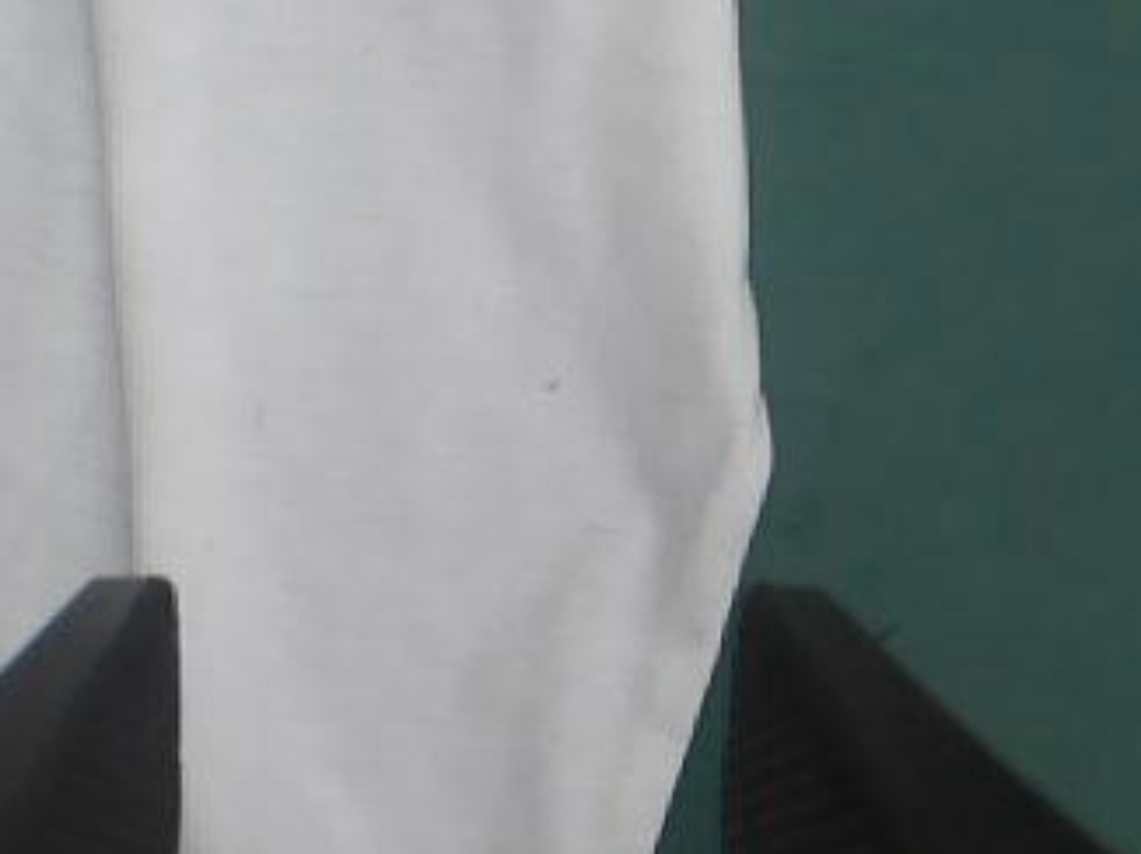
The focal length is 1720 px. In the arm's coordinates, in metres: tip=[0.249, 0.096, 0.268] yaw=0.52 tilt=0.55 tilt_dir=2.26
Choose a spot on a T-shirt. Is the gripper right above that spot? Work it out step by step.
T-shirt: at (29, 19)
Where the gripper would land: (534, 622)
Gap right in the image: about -0.097 m
Gap up in the image: about 0.108 m
Image right, in the arm's axes = (cos(yaw), sin(yaw)) = (cos(0.52), sin(0.52)) = (0.868, 0.497)
Image up, in the arm's axes = (-sin(yaw), cos(yaw)) = (-0.497, 0.868)
Move = gap right * image right + gap up * image up = -0.097 * (0.868, 0.497) + 0.108 * (-0.497, 0.868) = (-0.138, 0.046) m
Goal = tip + move = (0.249, 0.096) + (-0.138, 0.046) = (0.111, 0.142) m
Length of the move = sqrt((-0.138)^2 + 0.046^2) = 0.145 m
Lined up (within 0.02 m)? 0.145 >= 0.02, so no
